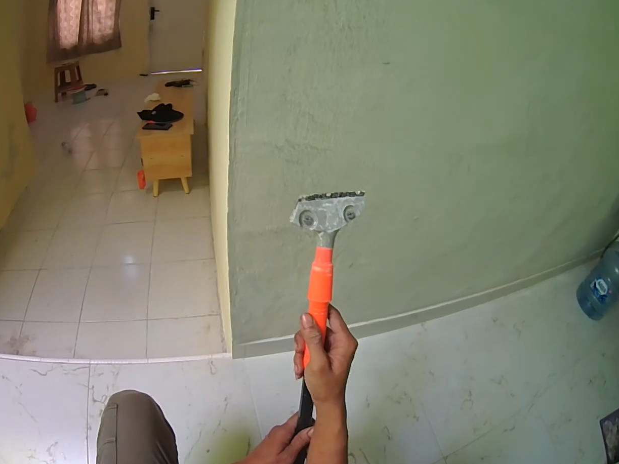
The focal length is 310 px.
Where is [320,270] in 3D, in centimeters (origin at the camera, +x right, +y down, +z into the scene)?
(1.4, 4.8, 38.6)

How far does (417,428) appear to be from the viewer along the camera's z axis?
2.519 ft

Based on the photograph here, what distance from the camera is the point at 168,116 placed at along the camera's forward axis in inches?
57.91

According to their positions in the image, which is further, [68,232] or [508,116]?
[68,232]

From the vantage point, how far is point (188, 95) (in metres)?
1.818

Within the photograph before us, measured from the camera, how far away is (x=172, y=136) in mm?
1369

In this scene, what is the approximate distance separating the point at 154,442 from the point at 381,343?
0.825 meters

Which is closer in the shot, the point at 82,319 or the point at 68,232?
the point at 82,319

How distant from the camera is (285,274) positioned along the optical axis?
64.5 centimetres

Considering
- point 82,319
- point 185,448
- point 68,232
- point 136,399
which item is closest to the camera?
point 136,399

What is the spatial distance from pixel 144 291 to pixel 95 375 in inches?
18.99

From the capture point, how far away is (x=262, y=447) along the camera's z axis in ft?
1.268

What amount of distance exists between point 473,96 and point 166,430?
78.8cm

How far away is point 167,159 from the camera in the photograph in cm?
138.9

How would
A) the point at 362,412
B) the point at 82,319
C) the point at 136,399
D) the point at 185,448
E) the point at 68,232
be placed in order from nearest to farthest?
the point at 136,399, the point at 185,448, the point at 362,412, the point at 82,319, the point at 68,232

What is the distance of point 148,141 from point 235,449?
4.395ft

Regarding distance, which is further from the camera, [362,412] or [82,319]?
[82,319]

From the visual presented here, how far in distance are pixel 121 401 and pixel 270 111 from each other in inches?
19.63

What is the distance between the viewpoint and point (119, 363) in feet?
2.431

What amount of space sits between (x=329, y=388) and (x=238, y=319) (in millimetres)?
412

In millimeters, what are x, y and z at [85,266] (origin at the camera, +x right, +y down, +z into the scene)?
(-1006, 153, 1138)

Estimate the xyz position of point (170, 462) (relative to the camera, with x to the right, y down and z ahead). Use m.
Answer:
(-0.215, 0.370, 0.360)

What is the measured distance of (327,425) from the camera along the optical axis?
1.176 ft
